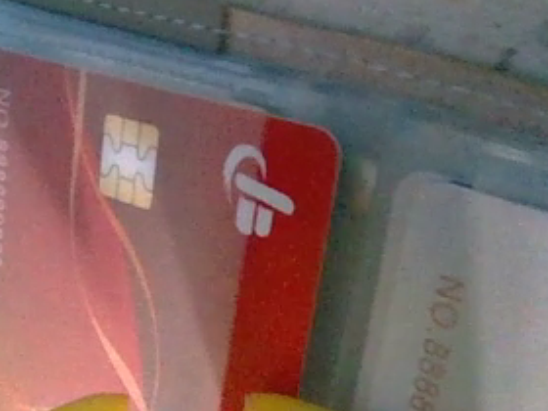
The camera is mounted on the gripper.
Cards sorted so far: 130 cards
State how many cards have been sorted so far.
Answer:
So far, 130 cards have been sorted.
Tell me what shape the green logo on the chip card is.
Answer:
The logo on the chip card is white, not green, and it has a curved arc with slanted and blocky strokes beside it.
Please tell me the depth of the red card at (x=116, y=259) as seen from the camera.
Answer:
10.0 cm
If I'm looking through this camera, how far away is point (x=179, y=366)?
Answer:
9.9 cm
Say the depth of the white card at (x=527, y=337).
Answer:
8.3 cm
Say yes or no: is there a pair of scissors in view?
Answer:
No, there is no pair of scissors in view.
Depth reading at point (x=200, y=124)?
Answer:
9.0 cm
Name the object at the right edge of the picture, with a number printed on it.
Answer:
A white card
